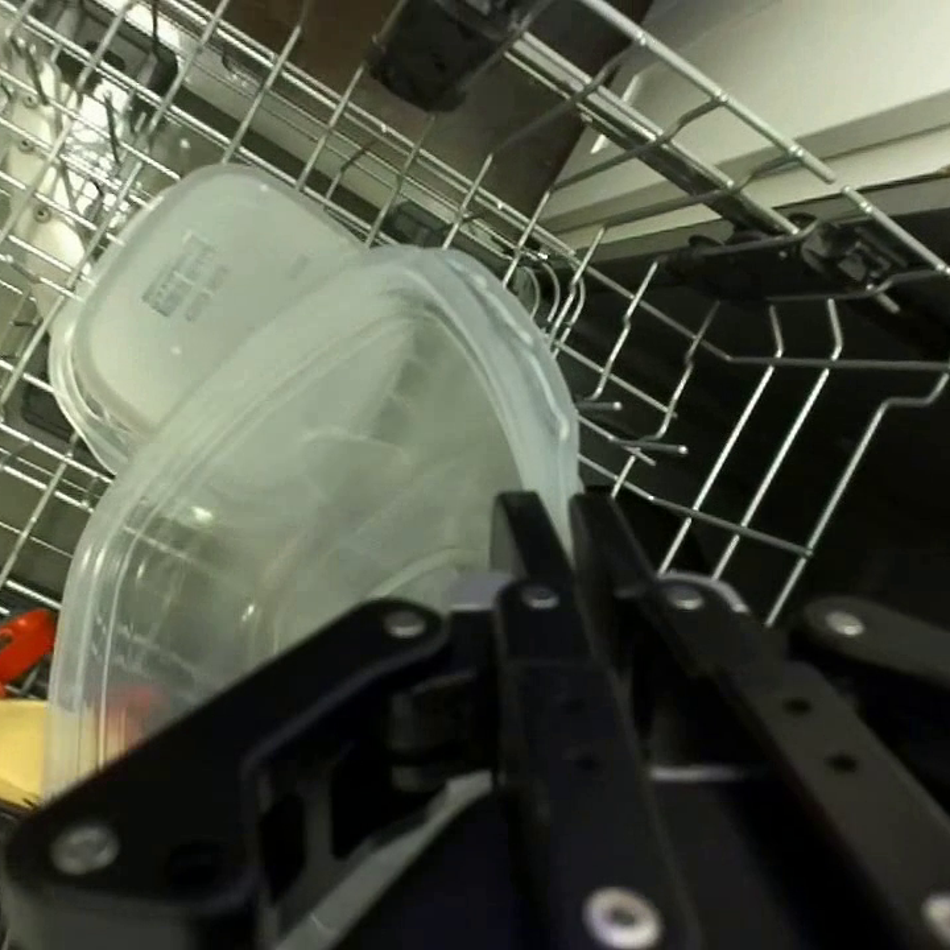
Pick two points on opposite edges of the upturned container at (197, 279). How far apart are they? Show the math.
Actual size ≈ 15.0 cm
Opposite edges: (62, 402), (297, 190)
Size in pixels = √((297 − 62)² + (402 − 190)²) = 316 px
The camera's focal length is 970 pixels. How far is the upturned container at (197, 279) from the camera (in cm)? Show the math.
Depth = focal length × actual size ÷ size in pixels = 970 × 15.0 ÷ 316 = 46.0 cm
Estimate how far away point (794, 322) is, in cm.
55.7
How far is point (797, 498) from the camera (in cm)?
50.1
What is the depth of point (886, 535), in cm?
43.8
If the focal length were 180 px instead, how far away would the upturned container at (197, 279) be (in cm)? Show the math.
Depth = focal length × actual size ÷ size in pixels = 180 × 15.0 ÷ 316 = 8.5 cm
